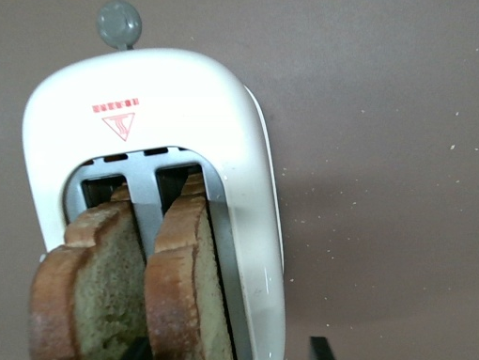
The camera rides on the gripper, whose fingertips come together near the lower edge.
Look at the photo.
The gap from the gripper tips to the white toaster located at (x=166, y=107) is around 12.1 centimeters.
